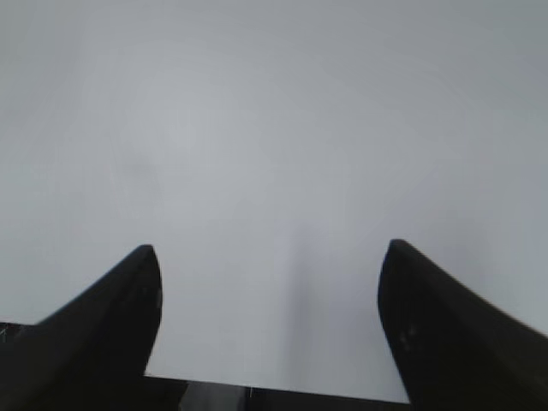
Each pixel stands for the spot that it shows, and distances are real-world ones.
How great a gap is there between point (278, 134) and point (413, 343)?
18.5 centimetres

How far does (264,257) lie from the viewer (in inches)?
10.42

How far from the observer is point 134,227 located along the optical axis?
0.268 metres

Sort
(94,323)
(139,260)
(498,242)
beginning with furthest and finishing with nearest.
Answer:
(498,242)
(139,260)
(94,323)

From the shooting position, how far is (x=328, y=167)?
0.266m

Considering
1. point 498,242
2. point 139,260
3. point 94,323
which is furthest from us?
point 498,242

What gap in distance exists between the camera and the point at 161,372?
0.262 meters

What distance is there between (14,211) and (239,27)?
186mm

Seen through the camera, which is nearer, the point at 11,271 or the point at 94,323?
the point at 94,323

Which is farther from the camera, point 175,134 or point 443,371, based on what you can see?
point 175,134

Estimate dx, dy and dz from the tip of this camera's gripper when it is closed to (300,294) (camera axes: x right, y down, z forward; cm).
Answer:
(1.6, 4.0, 14.2)

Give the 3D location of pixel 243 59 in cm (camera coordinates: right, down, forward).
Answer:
(-2.1, -8.4, 27.0)

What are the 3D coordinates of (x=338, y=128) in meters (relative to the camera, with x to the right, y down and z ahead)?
(0.040, -0.039, 0.267)

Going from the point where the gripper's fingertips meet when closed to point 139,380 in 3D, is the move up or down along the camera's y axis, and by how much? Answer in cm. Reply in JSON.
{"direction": "down", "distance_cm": 2.1}

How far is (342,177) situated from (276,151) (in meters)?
0.045

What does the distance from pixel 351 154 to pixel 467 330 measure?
7.64 inches

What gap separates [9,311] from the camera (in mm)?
267

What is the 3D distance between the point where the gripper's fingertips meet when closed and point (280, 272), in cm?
14.5

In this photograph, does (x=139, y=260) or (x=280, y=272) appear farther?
(x=280, y=272)

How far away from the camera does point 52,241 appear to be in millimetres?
269

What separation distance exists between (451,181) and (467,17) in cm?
10.4

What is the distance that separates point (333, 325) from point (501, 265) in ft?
0.359

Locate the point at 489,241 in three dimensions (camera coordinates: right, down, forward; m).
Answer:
(0.131, 0.031, 0.260)

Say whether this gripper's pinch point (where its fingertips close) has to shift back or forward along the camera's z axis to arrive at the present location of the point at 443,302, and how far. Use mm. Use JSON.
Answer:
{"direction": "back", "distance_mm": 33}

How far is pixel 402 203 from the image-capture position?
0.864 feet

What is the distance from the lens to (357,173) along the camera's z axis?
10.44 inches

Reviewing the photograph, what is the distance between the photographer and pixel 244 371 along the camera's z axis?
261 mm
